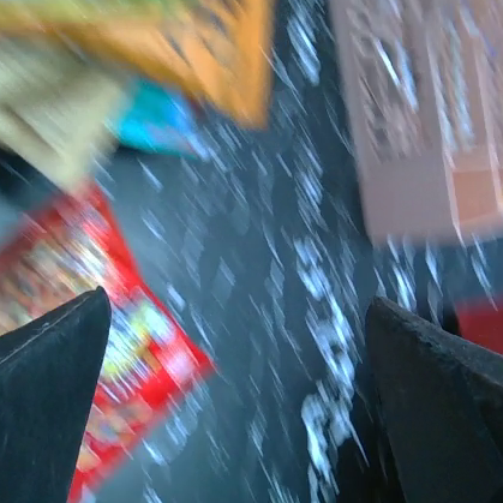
* **the colourful packet at (159, 124) vs the candy packet at (71, 250) nearest fingers:** The candy packet
* **end effector lateral offset to the yellow packet at (213, 52):** 1.3 centimetres left
* **range to the yellow packet at (213, 52):** 24.1 centimetres
